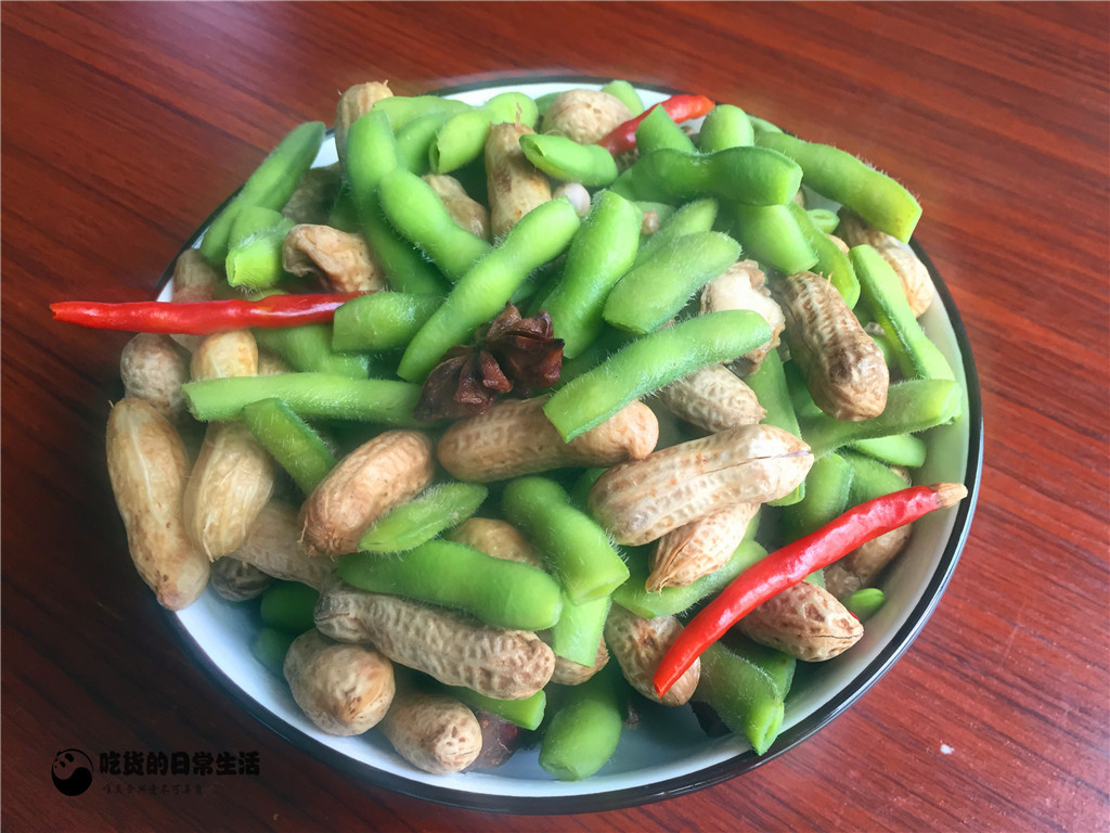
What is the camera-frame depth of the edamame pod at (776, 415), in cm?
19.3
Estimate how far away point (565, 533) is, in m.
0.161
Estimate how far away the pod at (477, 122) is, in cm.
24.1
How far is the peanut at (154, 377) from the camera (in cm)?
19.2
